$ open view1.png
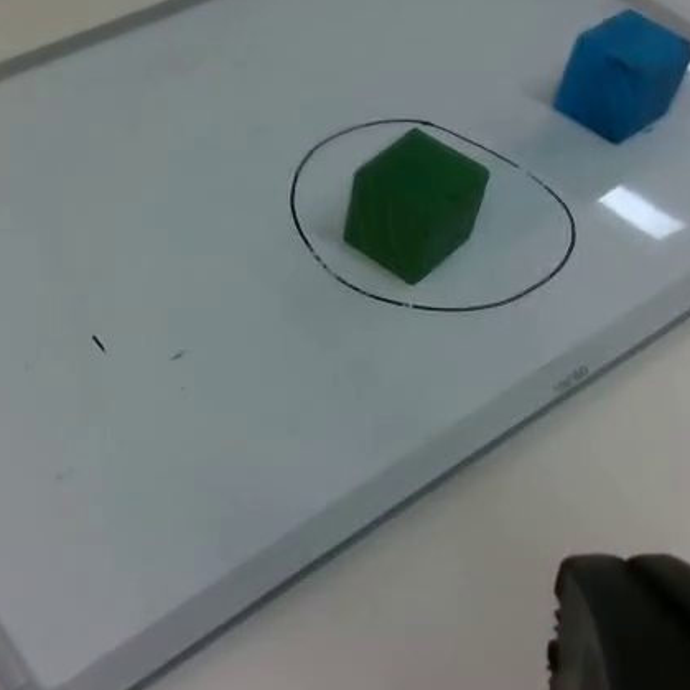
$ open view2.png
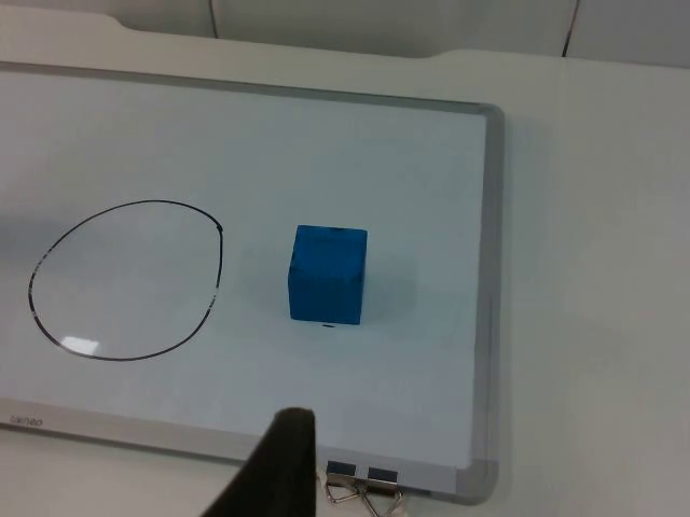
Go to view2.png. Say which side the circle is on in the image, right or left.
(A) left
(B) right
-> (A)
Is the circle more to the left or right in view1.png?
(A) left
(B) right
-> (B)
